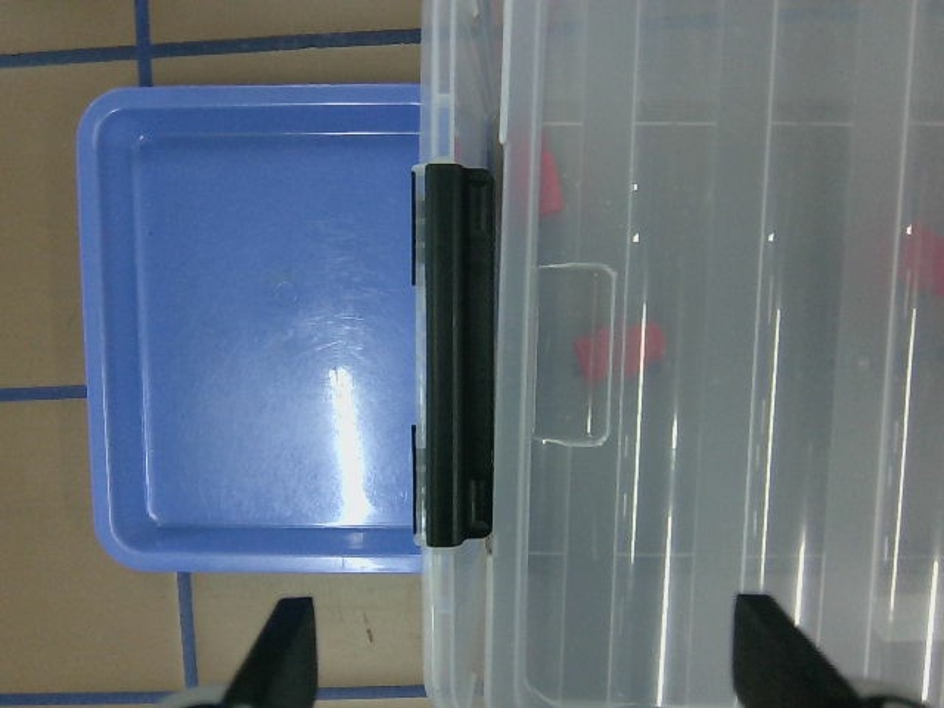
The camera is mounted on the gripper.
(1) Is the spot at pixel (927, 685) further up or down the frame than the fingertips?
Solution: The spot at pixel (927, 685) is further down in the frame.
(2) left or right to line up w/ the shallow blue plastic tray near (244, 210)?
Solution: Relative to my fingers, the shallow blue plastic tray is on my left.
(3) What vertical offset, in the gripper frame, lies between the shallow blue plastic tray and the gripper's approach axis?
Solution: The up/down move of the end effector in its own frame that lines it up with the shallow blue plastic tray is 127 millimetres up.
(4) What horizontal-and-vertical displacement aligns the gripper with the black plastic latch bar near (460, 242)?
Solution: The in-plane displacement between the gripper axis and the black plastic latch bar near (460, 242) amounts to 19 millimetres to the left and 93 millimetres up.
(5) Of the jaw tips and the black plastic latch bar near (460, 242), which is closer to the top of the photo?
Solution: The black plastic latch bar near (460, 242) is closer to the top edge than the jaw tips.
